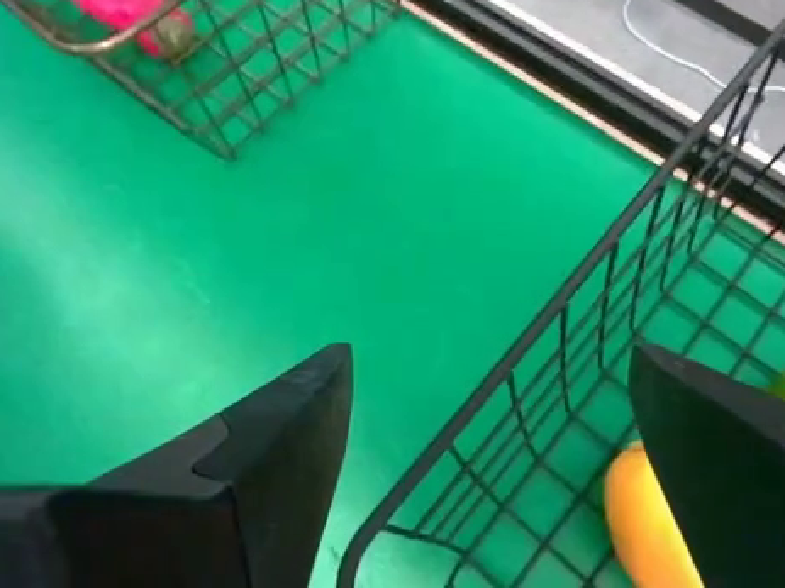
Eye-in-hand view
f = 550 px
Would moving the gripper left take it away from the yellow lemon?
Yes
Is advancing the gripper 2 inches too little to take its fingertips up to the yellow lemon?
Yes
